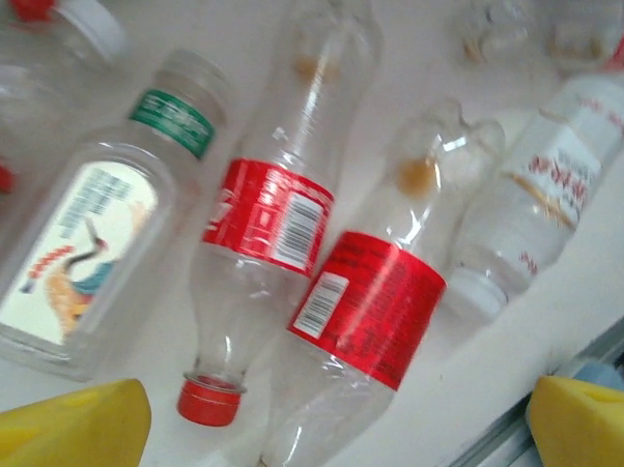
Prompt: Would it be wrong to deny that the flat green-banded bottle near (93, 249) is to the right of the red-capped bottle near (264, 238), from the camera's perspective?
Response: No

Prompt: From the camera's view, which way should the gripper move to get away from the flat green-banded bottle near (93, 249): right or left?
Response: Right

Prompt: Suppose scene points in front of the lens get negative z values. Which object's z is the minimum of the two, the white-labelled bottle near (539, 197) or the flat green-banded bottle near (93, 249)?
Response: The white-labelled bottle

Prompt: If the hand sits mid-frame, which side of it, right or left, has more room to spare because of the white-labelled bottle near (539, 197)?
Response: Left

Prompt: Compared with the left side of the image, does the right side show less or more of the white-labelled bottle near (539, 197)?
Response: More

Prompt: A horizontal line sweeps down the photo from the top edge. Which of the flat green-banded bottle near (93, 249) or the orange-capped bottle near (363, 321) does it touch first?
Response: The flat green-banded bottle

